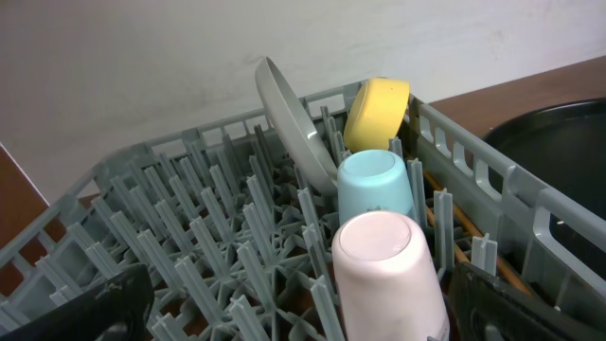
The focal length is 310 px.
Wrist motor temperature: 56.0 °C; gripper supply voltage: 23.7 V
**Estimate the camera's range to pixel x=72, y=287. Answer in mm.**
341 millimeters

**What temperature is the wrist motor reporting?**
The wrist motor is reporting 56.0 °C.

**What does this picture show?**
A grey dish rack with prongs holds a pink cup, a light blue cup, a yellow item and a pale round dish, with a black object off to the right.

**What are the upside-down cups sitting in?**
A grey dish rack

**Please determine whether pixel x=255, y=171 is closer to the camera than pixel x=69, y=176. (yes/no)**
yes

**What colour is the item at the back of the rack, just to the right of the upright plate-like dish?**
Yellow

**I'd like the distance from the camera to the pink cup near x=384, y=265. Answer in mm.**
169 millimeters

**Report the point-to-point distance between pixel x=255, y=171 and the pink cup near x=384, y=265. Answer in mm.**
264 millimeters

